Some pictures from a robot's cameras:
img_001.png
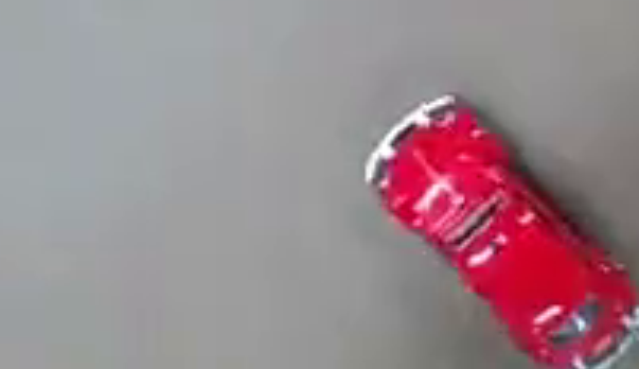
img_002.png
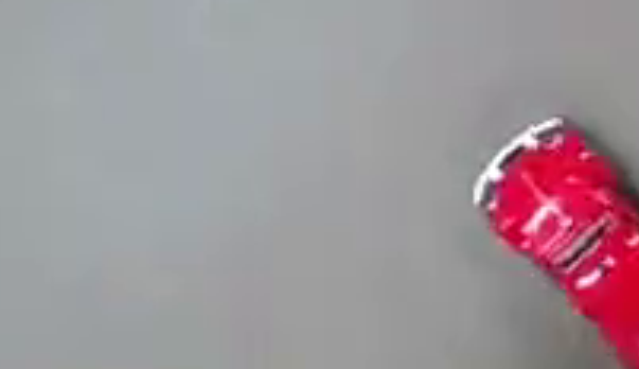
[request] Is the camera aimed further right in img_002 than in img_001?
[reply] no
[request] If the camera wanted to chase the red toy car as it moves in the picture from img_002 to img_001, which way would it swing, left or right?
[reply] left
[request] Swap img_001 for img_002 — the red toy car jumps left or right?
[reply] right
